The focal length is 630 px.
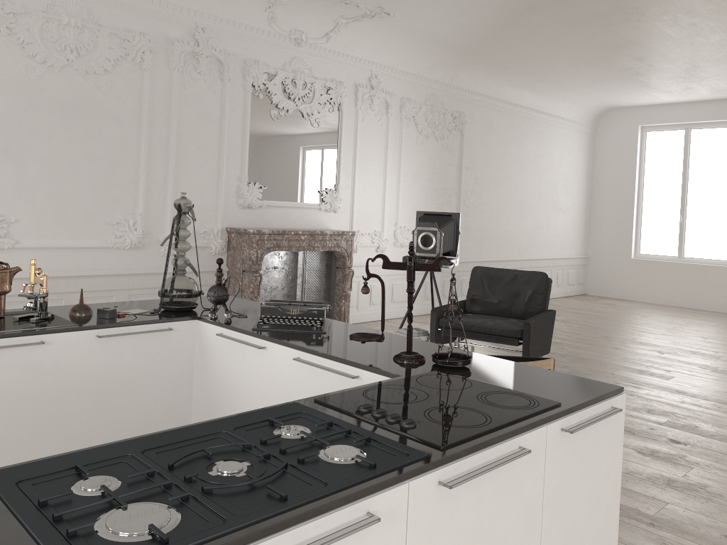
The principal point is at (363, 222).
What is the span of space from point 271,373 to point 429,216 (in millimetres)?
4461

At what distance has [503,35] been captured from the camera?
26.2ft

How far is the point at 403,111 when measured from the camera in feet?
28.7

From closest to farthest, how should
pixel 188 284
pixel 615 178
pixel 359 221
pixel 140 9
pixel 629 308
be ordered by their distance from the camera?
pixel 188 284 → pixel 140 9 → pixel 359 221 → pixel 629 308 → pixel 615 178

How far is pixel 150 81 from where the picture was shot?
6.15 m

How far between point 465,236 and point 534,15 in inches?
150

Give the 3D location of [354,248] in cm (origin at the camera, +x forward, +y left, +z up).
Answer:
(816, 12, -34)

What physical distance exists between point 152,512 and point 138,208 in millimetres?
5297

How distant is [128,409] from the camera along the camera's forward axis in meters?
3.09

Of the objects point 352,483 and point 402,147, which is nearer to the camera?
point 352,483

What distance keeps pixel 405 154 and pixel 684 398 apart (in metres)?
4.76

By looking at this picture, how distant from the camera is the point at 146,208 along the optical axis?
618 cm

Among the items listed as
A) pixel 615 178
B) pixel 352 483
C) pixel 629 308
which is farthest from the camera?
pixel 615 178

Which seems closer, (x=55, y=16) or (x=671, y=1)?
(x=55, y=16)

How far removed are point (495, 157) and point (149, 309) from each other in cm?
792

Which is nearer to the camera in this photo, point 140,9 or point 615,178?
point 140,9

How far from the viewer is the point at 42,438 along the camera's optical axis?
2.81 meters

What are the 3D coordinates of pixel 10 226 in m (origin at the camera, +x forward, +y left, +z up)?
(5.33, 3.00, -0.04)

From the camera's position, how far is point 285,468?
1426 mm

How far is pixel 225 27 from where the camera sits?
6691 mm

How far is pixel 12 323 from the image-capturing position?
2.92m

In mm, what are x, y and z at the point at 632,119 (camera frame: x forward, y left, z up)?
(12443, -5328, 2038)

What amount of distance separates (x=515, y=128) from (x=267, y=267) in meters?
5.55
